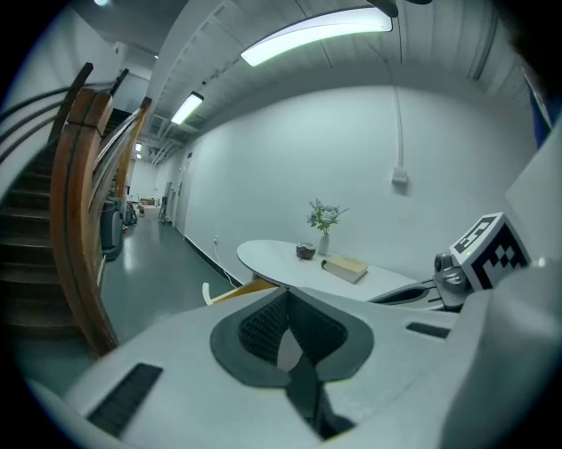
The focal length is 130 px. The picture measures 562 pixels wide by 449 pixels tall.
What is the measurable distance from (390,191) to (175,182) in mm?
4210

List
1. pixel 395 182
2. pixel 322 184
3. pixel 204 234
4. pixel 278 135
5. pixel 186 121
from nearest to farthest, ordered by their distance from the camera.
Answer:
pixel 395 182 < pixel 322 184 < pixel 278 135 < pixel 204 234 < pixel 186 121

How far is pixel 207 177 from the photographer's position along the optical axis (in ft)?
6.175

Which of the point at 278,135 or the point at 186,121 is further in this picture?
the point at 186,121

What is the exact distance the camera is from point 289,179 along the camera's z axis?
107.9cm

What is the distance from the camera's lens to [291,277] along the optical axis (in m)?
0.431

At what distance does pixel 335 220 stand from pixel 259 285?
20.30 inches

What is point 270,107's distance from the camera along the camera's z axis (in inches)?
49.83

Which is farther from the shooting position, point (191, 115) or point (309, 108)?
point (191, 115)

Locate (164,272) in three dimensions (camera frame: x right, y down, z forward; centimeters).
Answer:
(-134.5, 55.7, 122.9)

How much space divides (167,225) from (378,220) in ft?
13.313

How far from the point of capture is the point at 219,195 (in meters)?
1.651

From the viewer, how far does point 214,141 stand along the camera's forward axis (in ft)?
6.242

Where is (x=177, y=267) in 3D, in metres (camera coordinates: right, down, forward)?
(-1.304, 0.542, 1.427)

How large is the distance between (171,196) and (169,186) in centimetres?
27.9

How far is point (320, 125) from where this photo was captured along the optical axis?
3.080ft

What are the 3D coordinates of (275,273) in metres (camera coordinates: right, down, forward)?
(-0.019, 0.167, 0.443)

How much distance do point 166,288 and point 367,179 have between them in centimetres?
193.5

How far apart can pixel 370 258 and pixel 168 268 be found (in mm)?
2055

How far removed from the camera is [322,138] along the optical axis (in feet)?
3.040

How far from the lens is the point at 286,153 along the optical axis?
43.69 inches

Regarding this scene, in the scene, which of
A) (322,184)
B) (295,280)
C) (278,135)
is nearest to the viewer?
(295,280)

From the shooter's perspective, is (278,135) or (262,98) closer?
(278,135)
